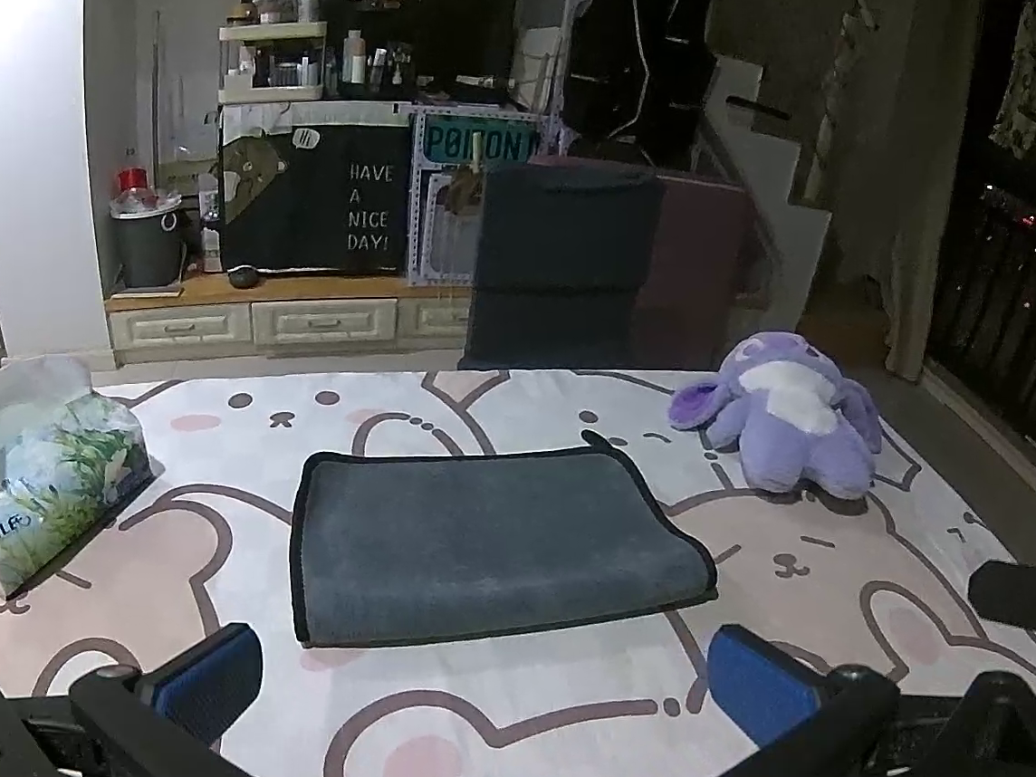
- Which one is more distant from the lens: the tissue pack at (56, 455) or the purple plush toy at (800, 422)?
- I think the purple plush toy.
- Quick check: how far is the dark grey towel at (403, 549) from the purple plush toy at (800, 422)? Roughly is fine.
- My estimate is 0.38 m.
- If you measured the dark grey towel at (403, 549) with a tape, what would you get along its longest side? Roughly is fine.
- I'd say 0.29 m.
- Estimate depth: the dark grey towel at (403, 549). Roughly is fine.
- Maybe 0.48 m.
